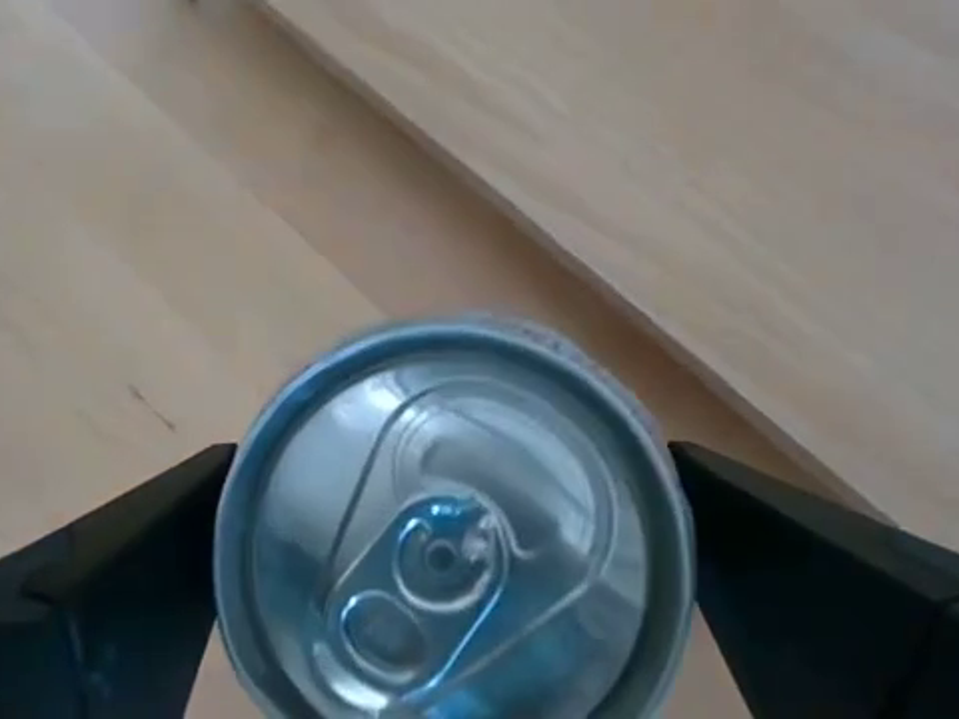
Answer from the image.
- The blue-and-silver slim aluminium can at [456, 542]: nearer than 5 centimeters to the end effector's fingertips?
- Yes
